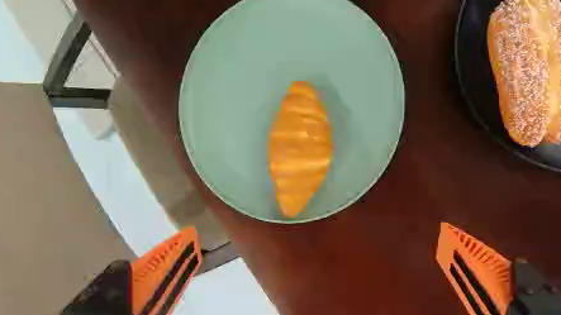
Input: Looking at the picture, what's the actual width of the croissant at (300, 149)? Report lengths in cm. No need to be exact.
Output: I'd estimate 7 cm.
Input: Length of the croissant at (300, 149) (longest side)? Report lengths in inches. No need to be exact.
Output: Roughly 6 in at its longest.
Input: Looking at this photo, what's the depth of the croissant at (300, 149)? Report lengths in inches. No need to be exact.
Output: 12 in.
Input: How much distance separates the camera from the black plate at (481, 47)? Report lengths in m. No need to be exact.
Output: Looks like 0.31 m.
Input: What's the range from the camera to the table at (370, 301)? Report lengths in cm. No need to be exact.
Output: Roughly 34 cm.
